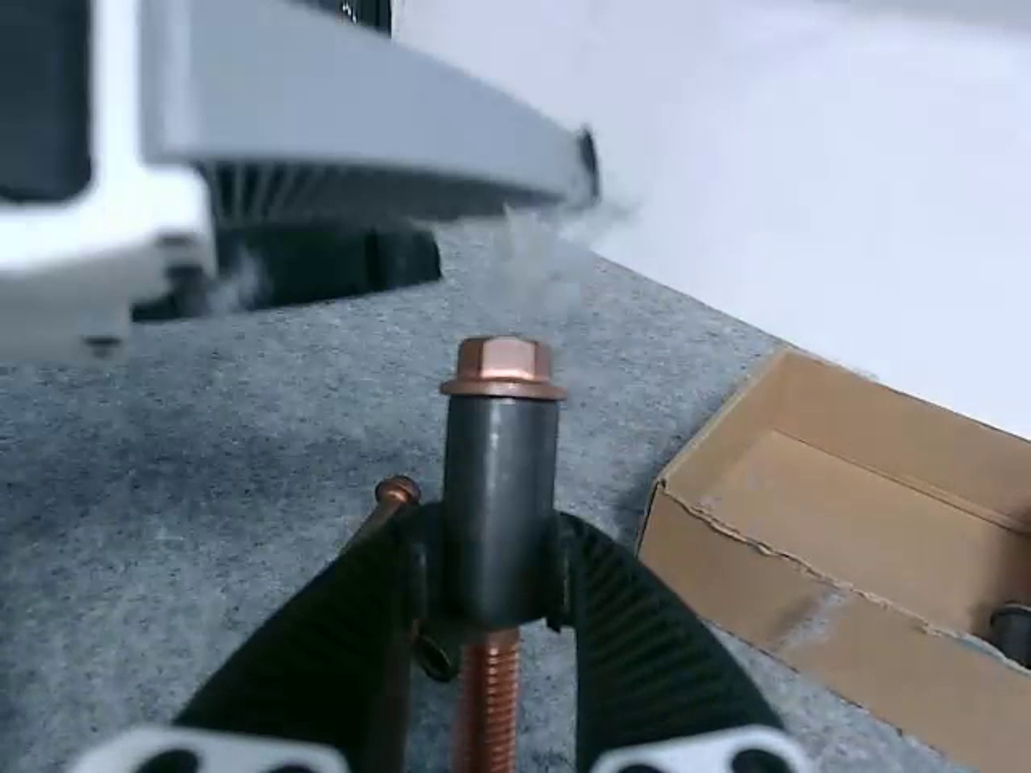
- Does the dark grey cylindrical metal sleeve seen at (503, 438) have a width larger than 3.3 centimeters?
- no
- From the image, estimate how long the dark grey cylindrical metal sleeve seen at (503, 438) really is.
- around 3.4 centimeters
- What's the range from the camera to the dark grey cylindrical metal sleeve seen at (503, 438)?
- around 10.7 centimeters
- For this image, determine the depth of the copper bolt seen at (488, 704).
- around 11.1 centimeters
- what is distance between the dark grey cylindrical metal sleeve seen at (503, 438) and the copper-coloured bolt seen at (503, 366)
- around 1.2 centimeters
